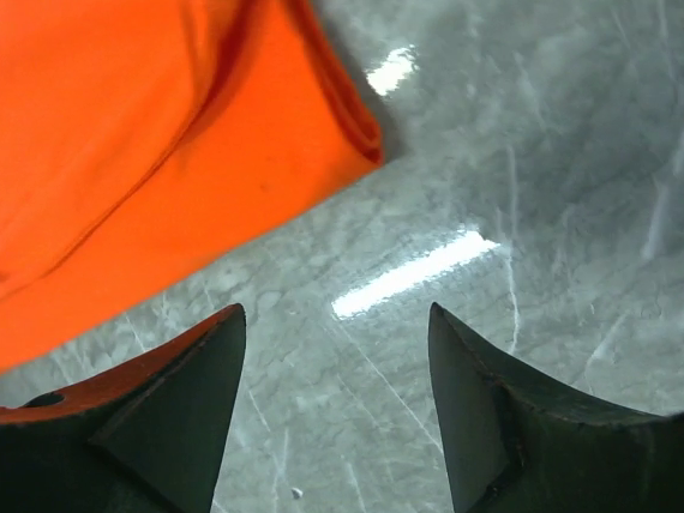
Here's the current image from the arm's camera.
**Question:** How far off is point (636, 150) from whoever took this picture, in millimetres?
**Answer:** roughly 140 millimetres

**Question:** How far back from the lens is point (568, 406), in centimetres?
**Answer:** roughly 7.1 centimetres

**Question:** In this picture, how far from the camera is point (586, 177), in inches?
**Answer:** roughly 5.9 inches

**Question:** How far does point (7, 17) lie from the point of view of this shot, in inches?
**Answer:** roughly 8.6 inches

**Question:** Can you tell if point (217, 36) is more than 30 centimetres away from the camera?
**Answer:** no

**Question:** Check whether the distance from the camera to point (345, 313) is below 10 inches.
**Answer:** yes

